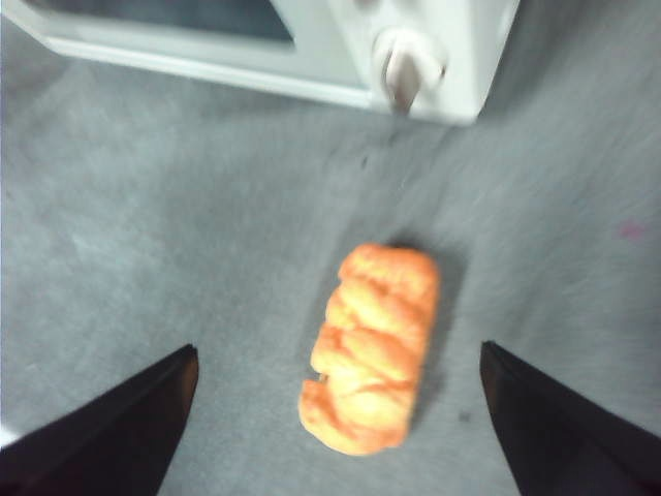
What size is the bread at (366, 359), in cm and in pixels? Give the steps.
True span ≈ 10.7 cm
Opposite edges: (345, 453), (392, 248)
Span in the image = √((392 - 345)² + (453 - 248)²) = 210 px
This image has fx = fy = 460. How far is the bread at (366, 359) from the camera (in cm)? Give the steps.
Distance from the camera = focal length × true span / span in the image = 460 × 10.7 / 210 = 23.4 cm
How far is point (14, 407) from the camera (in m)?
0.33
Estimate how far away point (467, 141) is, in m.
0.29
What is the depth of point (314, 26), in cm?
23.5
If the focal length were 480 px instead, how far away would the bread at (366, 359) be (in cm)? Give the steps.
Distance from the camera = focal length × true span / span in the image = 480 × 10.7 / 210 = 24.5 cm
